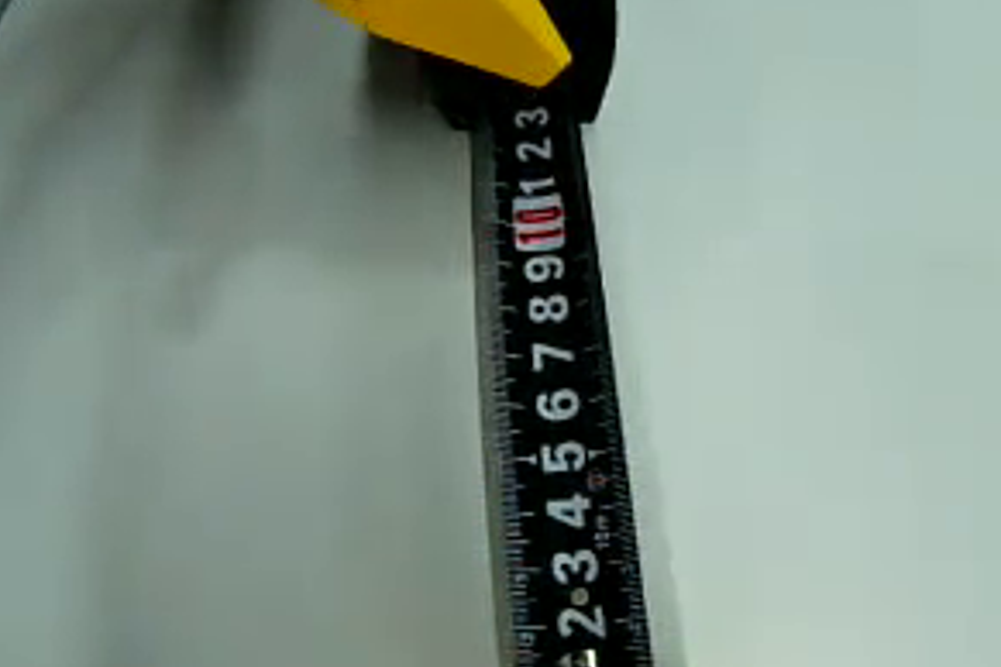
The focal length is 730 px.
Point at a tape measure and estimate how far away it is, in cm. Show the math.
Position in the image: (562, 493)
Opposite edges: (485, 432), (618, 415)
Size in pixels = √((618 − 485)² + (432 − 415)²) = 134 px
Real size ≈ 2.3 cm
Depth = focal length × real size ÷ size in pixels = 730 × 2.3 ÷ 134 = 12.5 cm
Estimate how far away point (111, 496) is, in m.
0.139
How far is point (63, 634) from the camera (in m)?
0.126
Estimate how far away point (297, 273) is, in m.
0.159
